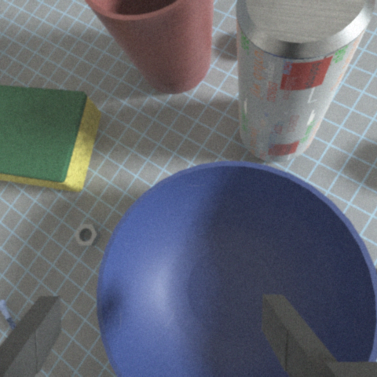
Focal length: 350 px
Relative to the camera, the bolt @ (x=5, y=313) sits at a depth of 26.1 cm.
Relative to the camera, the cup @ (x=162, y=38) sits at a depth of 21.1 cm.
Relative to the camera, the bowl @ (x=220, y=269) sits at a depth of 24.8 cm.
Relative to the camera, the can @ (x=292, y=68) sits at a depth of 14.8 cm.
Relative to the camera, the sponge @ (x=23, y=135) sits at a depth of 26.3 cm.
